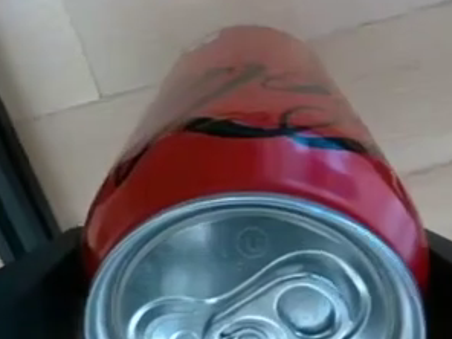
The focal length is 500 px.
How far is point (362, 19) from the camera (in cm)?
17.1
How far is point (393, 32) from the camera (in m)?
0.172
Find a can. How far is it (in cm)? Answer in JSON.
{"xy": [255, 252], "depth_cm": 7.6}
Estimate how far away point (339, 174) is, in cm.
7.5
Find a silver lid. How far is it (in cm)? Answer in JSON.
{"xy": [255, 313], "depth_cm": 7.8}
